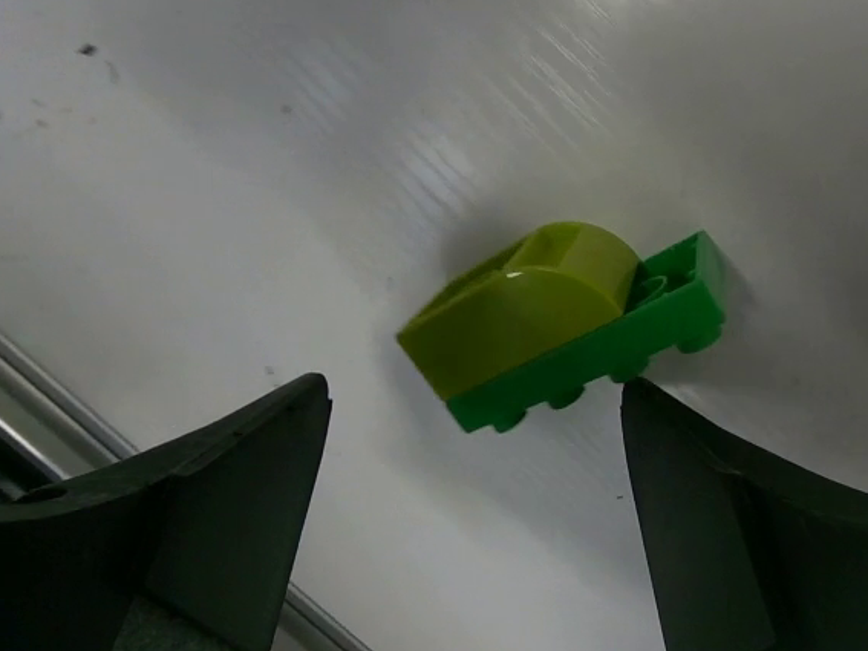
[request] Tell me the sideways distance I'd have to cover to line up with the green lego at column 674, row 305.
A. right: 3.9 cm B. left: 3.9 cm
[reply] A. right: 3.9 cm
